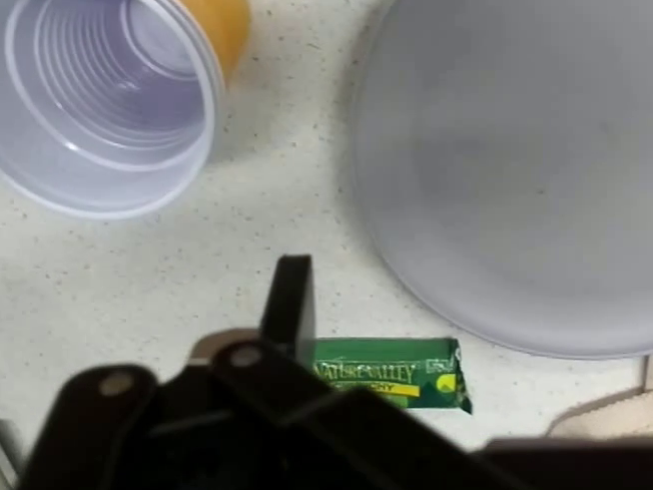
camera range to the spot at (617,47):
14 inches
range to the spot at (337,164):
15 inches
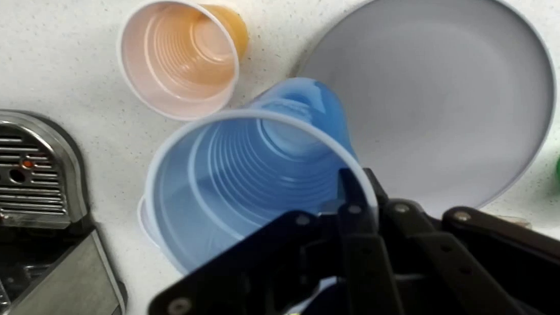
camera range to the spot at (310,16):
14 inches
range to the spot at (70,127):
18 inches
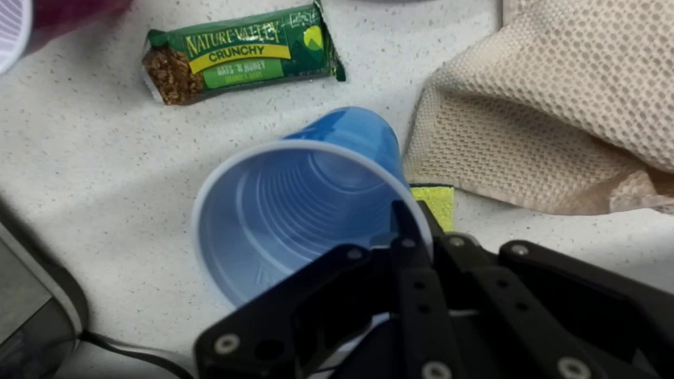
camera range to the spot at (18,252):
12 inches
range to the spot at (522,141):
11 inches
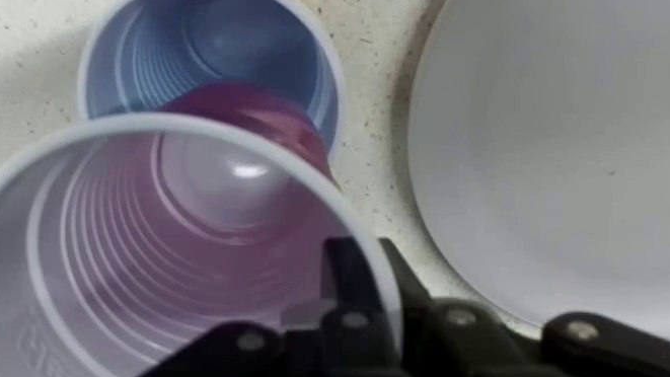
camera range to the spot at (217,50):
14 inches
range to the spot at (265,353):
5 inches
